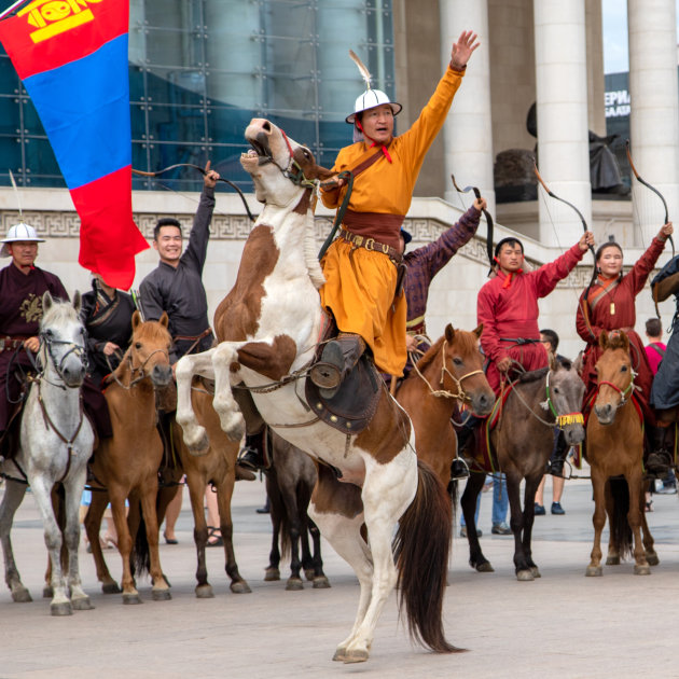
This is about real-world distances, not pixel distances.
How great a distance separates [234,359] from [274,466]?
16.5 ft

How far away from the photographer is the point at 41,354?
436 inches

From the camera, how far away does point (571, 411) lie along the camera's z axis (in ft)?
40.6

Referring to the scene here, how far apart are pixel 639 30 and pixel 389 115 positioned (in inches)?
1148

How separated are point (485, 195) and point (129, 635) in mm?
25731

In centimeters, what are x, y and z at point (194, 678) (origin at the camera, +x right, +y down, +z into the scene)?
(-79, 185, 776)

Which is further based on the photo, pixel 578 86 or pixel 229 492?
pixel 578 86

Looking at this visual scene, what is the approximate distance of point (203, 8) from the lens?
30047 millimetres

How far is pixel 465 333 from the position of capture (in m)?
11.7

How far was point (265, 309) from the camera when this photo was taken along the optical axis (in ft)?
26.5

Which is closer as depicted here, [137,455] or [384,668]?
[384,668]

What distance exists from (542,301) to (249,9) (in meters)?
8.96

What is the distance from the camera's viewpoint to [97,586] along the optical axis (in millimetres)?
12766

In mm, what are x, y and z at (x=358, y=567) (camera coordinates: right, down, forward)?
(116, 1399, 8711)

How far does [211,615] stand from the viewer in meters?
10.5

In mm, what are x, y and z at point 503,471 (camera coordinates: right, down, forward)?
(1495, 1201, 12914)

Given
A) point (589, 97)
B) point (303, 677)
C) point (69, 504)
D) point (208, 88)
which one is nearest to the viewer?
point (303, 677)

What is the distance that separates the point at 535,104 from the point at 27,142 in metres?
16.8

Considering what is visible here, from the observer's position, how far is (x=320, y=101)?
3122cm

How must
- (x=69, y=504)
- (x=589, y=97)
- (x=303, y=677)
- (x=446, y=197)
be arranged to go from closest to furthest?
(x=303, y=677), (x=69, y=504), (x=446, y=197), (x=589, y=97)

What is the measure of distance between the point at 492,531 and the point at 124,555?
6.57 m

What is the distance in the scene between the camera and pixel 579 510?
1889 cm

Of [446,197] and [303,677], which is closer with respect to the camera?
[303,677]
